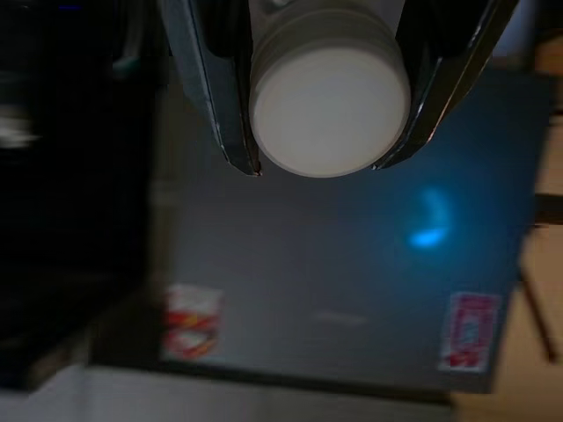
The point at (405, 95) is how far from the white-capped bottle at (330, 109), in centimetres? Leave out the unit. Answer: 1.6
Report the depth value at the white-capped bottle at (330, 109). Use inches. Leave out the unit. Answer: 2.9
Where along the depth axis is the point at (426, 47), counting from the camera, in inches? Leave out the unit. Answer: 2.6
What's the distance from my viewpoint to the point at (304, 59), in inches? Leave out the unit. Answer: 2.6
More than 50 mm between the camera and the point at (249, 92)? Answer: Yes
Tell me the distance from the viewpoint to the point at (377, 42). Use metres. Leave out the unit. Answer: 0.068
